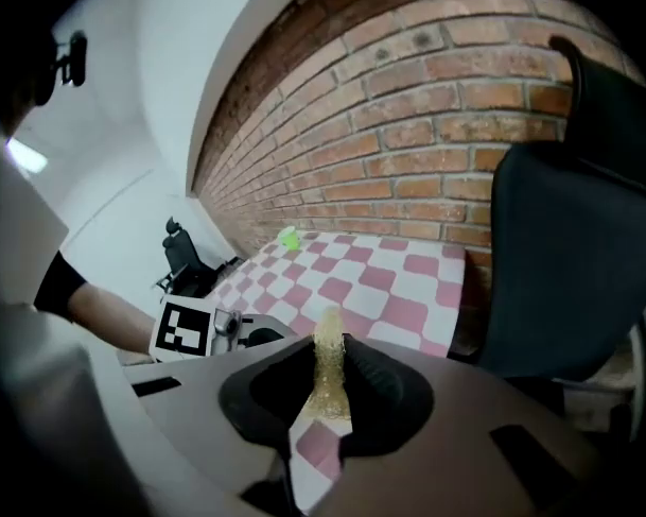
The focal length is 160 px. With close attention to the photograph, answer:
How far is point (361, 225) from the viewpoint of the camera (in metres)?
0.53

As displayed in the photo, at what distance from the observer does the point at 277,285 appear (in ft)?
1.68

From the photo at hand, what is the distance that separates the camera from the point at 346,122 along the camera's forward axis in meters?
0.32

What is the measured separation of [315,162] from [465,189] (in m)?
0.42

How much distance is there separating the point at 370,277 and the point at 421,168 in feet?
0.94

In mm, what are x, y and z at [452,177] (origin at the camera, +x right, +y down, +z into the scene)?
(277, -174, 262)

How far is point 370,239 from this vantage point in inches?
20.09

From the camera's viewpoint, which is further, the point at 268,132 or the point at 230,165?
the point at 230,165

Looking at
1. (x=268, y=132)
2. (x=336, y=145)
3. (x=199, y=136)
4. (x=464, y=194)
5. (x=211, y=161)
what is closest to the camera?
(x=464, y=194)

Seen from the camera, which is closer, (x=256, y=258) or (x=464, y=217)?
(x=464, y=217)

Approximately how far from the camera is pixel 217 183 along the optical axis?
44.51 inches

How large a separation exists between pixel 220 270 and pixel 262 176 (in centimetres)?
232.9

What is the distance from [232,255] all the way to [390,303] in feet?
9.19

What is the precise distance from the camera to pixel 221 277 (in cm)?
227.6

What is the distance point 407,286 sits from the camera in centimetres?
32.9

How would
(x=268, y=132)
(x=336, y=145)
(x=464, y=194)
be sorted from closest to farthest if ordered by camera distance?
(x=464, y=194) < (x=336, y=145) < (x=268, y=132)

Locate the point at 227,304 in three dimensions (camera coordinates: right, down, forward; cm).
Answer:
(-35.0, 16.7, 52.8)

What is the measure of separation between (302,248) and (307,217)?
0.521 ft

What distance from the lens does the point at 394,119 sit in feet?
0.84

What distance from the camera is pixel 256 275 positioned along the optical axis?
23.93 inches

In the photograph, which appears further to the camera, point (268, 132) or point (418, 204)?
point (268, 132)

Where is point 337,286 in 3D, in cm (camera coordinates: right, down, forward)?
(3.9, 7.3, 41.3)

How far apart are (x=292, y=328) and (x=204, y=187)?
1.95 m
